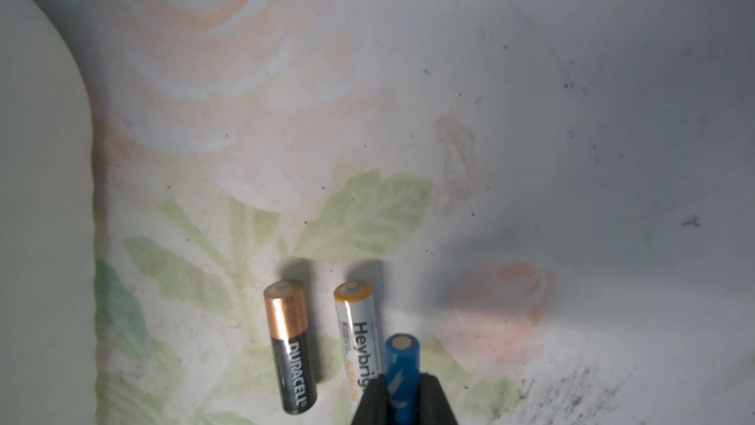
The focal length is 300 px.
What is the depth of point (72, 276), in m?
0.104
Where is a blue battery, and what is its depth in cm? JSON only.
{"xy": [401, 345], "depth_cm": 8.4}
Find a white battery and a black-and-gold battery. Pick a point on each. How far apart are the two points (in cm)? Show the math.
White battery: at (353, 293), depth ≈ 10.7 cm
Black-and-gold battery: at (285, 293), depth ≈ 10.8 cm
Offset across the image ≈ 2.5 cm
Depth offset = 10.8 - 10.7 = 0.1 cm
Total distance = √(offset across the image² + depth offset²) = √(2.5² + 0.1²) = 2.5 cm
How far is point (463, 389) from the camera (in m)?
0.127
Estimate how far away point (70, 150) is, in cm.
9.5
